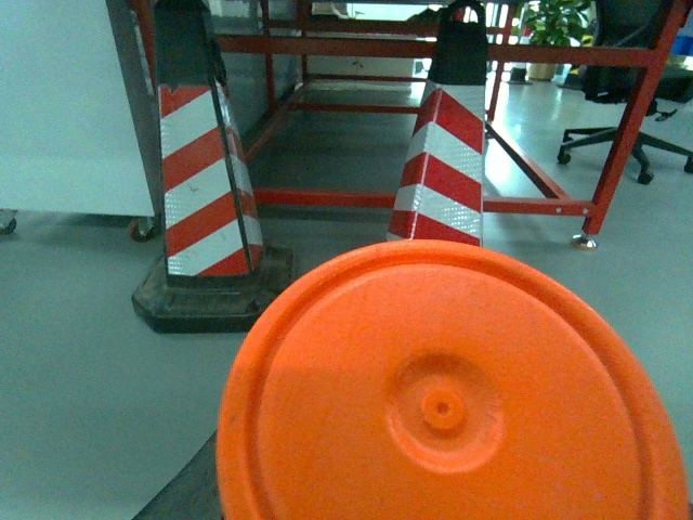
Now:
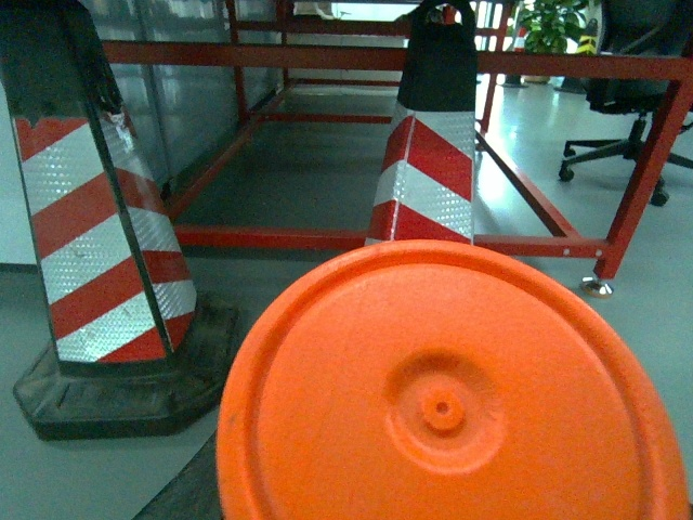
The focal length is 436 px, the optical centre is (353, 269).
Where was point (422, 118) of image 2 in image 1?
[448, 90]
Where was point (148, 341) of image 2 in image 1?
[236, 260]
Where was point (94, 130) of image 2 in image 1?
[213, 96]
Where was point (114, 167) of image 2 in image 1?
[223, 123]
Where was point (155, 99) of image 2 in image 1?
hidden
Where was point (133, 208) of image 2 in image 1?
[233, 155]
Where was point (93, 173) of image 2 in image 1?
[210, 127]
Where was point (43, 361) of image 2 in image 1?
[150, 279]
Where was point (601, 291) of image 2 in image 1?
[588, 245]
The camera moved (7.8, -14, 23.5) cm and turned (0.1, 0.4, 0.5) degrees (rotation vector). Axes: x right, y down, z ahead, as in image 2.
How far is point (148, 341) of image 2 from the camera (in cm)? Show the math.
In image 1: (236, 260)
Lens distortion: small
Without the rotation = (236, 260) rotated by (-0.1, -0.4, -0.5) degrees = (233, 262)
Disparity in x = 233 - 148 = 85 px
Pixels from centre = 233 - 353 = -120 px
Depth = (focal length × move right - pixels from centre × move ahead) / disparity = (436 × 7.8 - (-120) × 23.5) / 85 = (3400.8 - (-2820)) / 85 = 6220.8 / 85 = 73.2 cm
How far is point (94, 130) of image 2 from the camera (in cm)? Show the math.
In image 1: (213, 96)
Lens distortion: small
Without the rotation = (213, 96) rotated by (-0.1, -0.4, -0.5) degrees = (208, 98)
Disparity in x = 208 - 94 = 114 px
Pixels from centre = 208 - 353 = -145 px
Depth = (focal length × move right - pixels from centre × move ahead) / disparity = (436 × 7.8 - (-145) × 23.5) / 114 = (3400.8 - (-3407.5)) / 114 = 6808.3 / 114 = 59.7 cm
